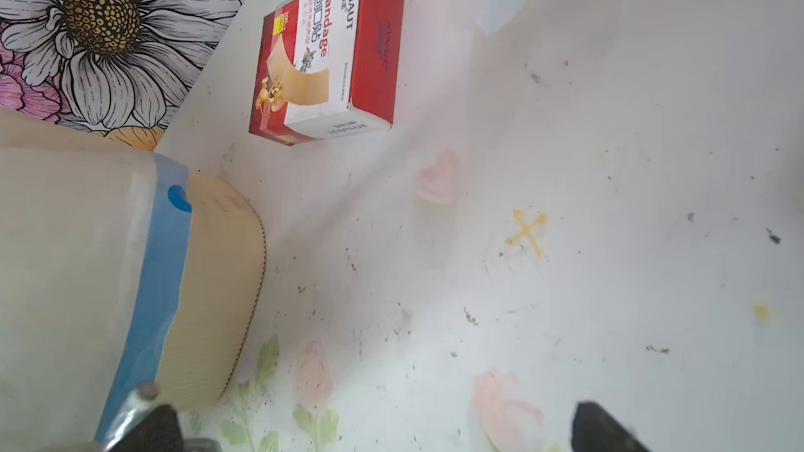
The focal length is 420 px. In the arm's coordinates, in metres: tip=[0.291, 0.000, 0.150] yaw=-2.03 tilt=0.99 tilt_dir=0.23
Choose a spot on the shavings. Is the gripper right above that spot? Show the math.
Shavings: at (771, 236)
Spot straight below the gripper: (592, 356)
Gap right in the image ≈ 0.069 m
Gap up in the image ≈ 0.048 m
Image right, in the arm's axes = (cos(yaw), sin(yaw)) = (cos(-2.03), sin(-2.03)) = (-0.443, -0.896)
Image up, in the arm's axes = (-sin(yaw), cos(yaw)) = (0.896, -0.443)
Move = gap right * image right + gap up * image up = 0.069 * (-0.443, -0.896) + 0.048 * (0.896, -0.443) = (0.012, -0.083) m
Target = tip + move = (0.291, 0.000) + (0.012, -0.083) = (0.303, -0.083) m
Length of the move = sqrt(0.012^2 + (-0.083)^2) = 0.084 m
Lined up (within 0.02 m)? 0.084 >= 0.02, so no
